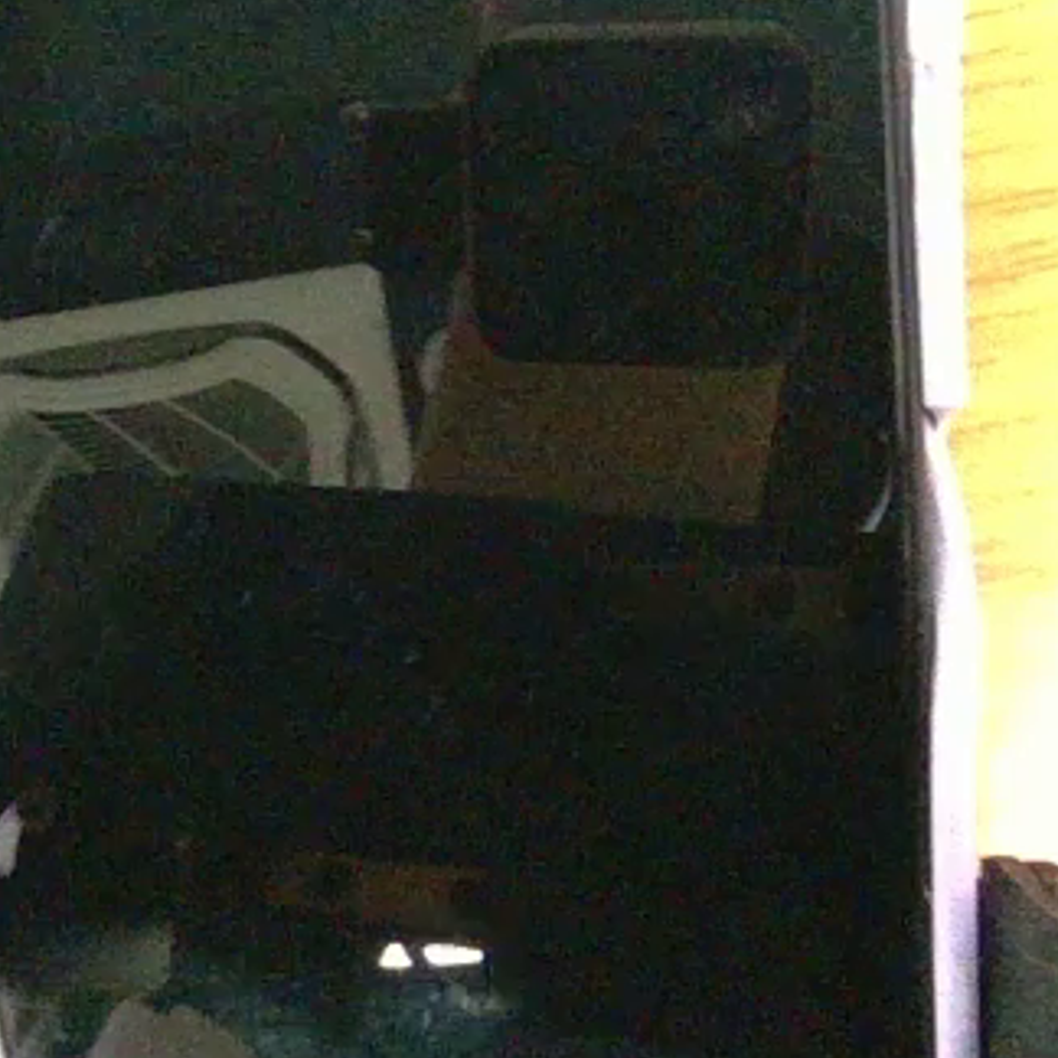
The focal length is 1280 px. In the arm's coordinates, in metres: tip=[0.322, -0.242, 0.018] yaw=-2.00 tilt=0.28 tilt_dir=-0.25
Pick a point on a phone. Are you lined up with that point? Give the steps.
Phone: at (426, 657)
Going straight down, the gripper lands at: (413, 929)
Error right in the image ~ 0.001 m
Error up in the image ~ 0.022 m
Image right, in the arm's axes = (cos(yaw), sin(yaw)) = (cos(-2.00), sin(-2.00)) = (-0.416, -0.909)
Image up, in the arm's axes = (-sin(yaw), cos(yaw)) = (0.909, -0.416)
Move = error right * image right + error up * image up = 0.001 * (-0.416, -0.909) + 0.022 * (0.909, -0.416) = (0.020, -0.010) m
Goal = tip + move = (0.322, -0.242) + (0.020, -0.010) = (0.342, -0.252) m
Length of the move = sqrt(0.020**2 + (-0.010)**2) = 0.022 m
Lined up (within 0.02 m)? 0.022 >= 0.02, so no
